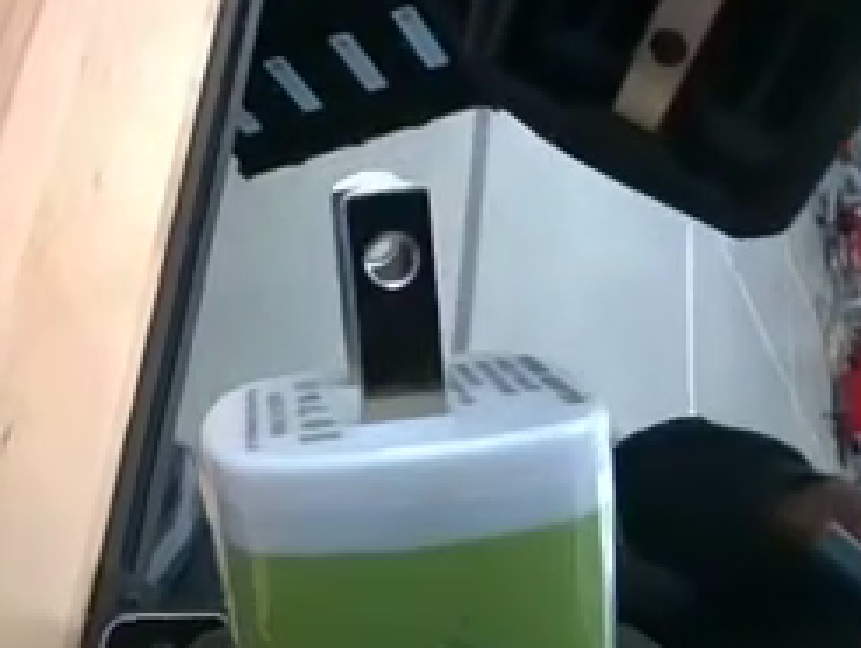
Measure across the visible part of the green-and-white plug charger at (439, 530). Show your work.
Physical span: about 2.7 cm
Endpoints: (219, 534), (611, 528)
Span in pixels = sqrt((611 - 219)^2 + (534 - 528)^2) = 392 px
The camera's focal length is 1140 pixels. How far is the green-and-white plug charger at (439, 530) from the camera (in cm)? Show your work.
Depth = focal length * physical span / span in pixels = 1140 * 2.7 / 392 = 7.9 cm
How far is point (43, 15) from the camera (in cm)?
33.9
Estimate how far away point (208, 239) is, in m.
0.39
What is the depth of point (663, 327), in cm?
370.5
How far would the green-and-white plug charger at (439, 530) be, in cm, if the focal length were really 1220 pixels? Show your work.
Depth = focal length * physical span / span in pixels = 1220 * 2.7 / 392 = 8.4 cm
